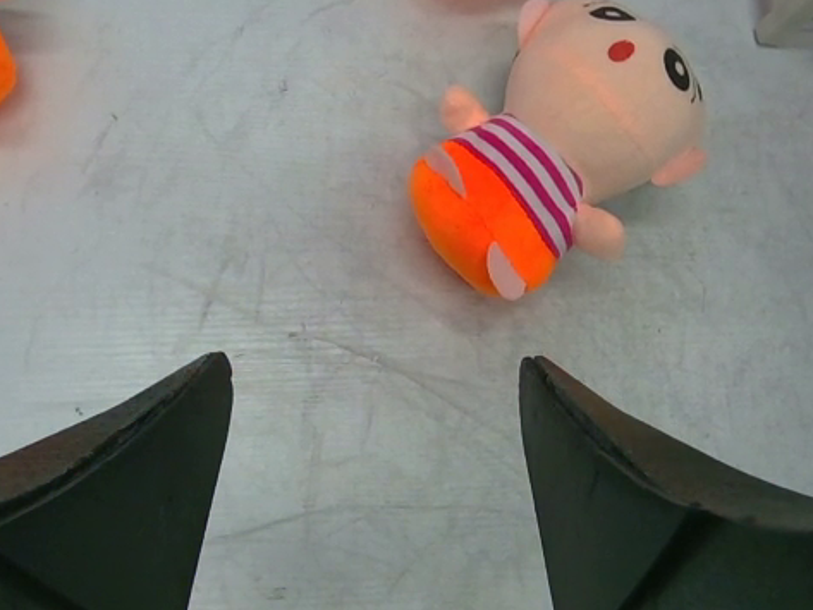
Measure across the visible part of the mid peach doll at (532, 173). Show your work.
Physical span: about 15.5 cm
Endpoints: (447, 264), (664, 33)
Apparent span = sqrt((664 - 447)^2 + (264 - 33)^2) = 317 px
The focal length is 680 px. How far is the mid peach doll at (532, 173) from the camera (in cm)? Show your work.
Depth = focal length * physical span / apparent span = 680 * 15.5 / 317 = 33.2 cm
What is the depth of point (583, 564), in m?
0.098
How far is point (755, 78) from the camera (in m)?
0.446
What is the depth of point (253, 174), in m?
0.380
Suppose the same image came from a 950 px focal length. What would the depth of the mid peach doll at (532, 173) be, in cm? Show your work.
Depth = focal length * physical span / apparent span = 950 * 15.5 / 317 = 46.5 cm
